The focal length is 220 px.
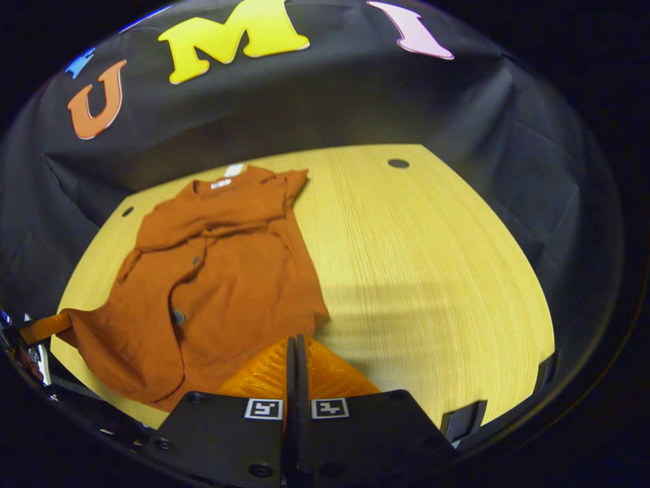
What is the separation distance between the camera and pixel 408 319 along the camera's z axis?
23.1 cm

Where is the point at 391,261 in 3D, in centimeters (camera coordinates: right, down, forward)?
(9.4, 2.8, 29.4)

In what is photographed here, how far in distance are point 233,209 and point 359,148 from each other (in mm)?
424

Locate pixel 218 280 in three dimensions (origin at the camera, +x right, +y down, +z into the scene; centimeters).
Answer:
(-15.1, 6.0, 28.0)

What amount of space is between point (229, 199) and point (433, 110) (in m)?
0.626

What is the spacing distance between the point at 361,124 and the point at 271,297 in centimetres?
55.2

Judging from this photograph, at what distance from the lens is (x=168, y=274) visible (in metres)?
0.283

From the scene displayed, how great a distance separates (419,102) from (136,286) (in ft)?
2.700

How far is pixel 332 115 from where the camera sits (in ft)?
1.591

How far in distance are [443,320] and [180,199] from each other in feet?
2.052

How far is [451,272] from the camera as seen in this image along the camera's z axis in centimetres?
26.7

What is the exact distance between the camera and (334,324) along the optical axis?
23.7 cm

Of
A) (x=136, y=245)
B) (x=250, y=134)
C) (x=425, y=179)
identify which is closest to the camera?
(x=136, y=245)

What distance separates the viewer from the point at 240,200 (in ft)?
1.340

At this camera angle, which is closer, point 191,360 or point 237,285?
point 191,360

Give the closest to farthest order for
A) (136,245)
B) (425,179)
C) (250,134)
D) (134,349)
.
(134,349) → (136,245) → (425,179) → (250,134)

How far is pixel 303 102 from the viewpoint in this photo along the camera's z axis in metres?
0.438

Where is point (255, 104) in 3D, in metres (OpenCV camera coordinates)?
(-0.157, -0.399, 0.420)

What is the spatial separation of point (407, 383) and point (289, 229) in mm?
300

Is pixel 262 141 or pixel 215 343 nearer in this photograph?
pixel 215 343

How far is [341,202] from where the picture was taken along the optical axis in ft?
1.317

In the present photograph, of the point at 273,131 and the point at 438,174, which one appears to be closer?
the point at 438,174

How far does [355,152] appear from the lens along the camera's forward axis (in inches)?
22.11
